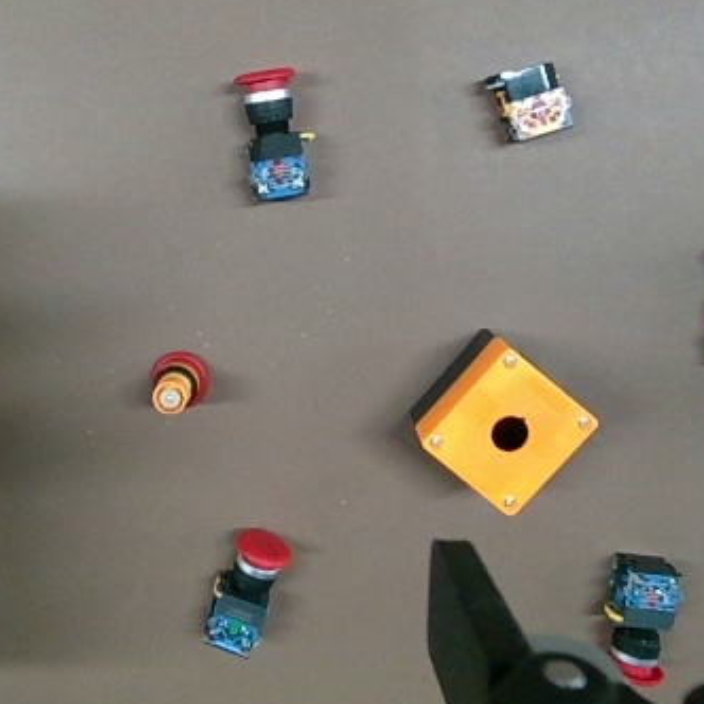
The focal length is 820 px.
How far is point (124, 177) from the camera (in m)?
0.528
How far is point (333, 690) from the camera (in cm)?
57.6
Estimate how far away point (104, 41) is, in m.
0.515
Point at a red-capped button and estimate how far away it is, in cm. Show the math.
Location: (261, 548)
Opposite edges: (237, 537), (288, 562)
Size in pixels = √((288 − 237)² + (562 − 537)²) = 57 px
Real size ≈ 3.7 cm
Depth = focal length × real size ÷ size in pixels = 820 × 3.7 ÷ 57 = 53.2 cm
